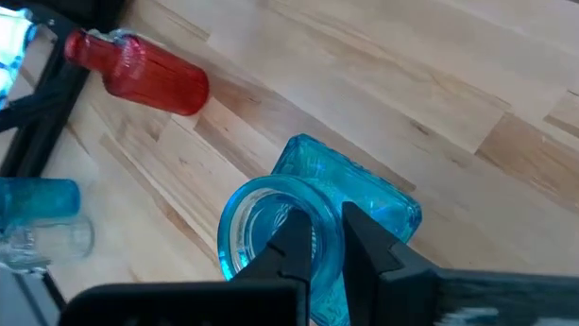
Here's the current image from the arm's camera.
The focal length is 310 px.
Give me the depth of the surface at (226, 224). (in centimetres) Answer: 11.1
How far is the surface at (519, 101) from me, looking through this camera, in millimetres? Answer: 219
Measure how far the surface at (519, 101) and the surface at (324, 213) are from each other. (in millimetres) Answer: 207
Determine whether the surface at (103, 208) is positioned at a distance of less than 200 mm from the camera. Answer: no
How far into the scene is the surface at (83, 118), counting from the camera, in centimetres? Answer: 44.8
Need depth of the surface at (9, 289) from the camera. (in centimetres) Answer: 49.6
